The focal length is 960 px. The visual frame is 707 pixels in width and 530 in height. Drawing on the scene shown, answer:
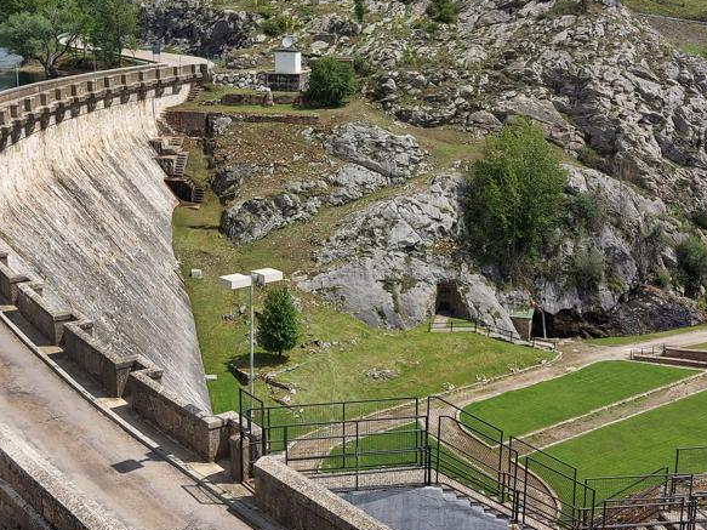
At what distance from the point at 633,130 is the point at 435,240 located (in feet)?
68.2

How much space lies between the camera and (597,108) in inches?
2655

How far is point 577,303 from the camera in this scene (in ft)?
191

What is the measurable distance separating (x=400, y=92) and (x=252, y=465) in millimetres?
52643

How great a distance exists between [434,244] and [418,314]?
549 centimetres

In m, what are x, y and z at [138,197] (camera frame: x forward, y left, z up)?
(55.92, 12.55, 3.96)

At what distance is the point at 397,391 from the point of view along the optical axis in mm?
42293

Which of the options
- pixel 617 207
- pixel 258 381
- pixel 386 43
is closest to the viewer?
pixel 258 381

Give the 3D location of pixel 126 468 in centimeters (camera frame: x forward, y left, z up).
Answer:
(1968, 469, -421)

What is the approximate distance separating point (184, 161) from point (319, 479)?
1703 inches

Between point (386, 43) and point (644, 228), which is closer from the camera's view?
point (644, 228)

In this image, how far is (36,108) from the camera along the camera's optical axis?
54.0 meters

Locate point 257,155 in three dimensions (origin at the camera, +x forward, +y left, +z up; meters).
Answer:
(61.10, 6.11, 6.94)

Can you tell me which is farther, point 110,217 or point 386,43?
point 386,43

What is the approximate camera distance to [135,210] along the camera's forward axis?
176ft

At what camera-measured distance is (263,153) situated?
61137 millimetres

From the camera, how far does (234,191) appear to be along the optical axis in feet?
194

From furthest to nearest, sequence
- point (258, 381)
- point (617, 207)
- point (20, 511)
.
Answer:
point (617, 207) → point (258, 381) → point (20, 511)

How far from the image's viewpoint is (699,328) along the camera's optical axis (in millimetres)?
58291

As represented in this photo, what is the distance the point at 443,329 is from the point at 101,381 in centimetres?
2819

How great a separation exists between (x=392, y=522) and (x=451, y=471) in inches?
77.9

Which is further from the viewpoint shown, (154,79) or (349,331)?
(154,79)

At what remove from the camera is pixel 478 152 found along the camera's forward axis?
204 ft
